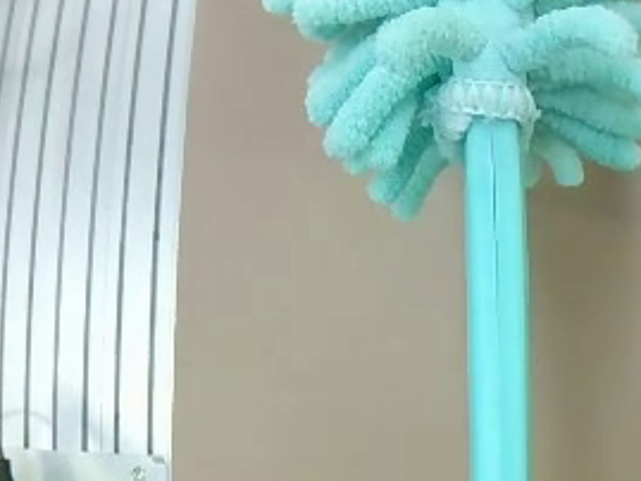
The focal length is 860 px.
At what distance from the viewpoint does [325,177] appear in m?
0.449

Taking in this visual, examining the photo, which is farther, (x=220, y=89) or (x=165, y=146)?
(x=165, y=146)

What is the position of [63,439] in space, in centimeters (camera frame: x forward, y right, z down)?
(64.5, -20.5, 15.0)

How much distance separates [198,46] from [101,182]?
0.218m

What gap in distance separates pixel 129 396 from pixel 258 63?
283 millimetres

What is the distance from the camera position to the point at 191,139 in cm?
48.1

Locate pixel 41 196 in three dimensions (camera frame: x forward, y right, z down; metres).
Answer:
(0.694, -0.232, -0.041)

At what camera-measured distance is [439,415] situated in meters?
0.404

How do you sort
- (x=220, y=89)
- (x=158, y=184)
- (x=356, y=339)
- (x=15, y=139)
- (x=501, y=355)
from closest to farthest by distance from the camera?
(x=501, y=355) → (x=356, y=339) → (x=220, y=89) → (x=158, y=184) → (x=15, y=139)

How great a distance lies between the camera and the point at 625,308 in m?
0.381

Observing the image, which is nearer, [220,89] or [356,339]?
[356,339]

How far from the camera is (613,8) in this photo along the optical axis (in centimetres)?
13.8

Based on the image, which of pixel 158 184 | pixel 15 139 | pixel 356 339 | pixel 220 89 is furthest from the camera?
pixel 15 139

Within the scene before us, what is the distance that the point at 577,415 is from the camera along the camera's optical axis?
380 mm

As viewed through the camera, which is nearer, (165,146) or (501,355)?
(501,355)

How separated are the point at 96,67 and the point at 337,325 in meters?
0.380

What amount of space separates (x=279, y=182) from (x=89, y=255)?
26.5 centimetres

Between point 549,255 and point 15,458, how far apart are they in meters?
0.462

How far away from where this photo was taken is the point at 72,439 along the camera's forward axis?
2.104ft

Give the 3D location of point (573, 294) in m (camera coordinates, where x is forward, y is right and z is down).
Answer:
(0.392, 0.118, 0.024)

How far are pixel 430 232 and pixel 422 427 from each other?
3.78 inches

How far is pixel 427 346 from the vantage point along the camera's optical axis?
41.3cm

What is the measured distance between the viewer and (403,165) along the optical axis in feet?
0.480
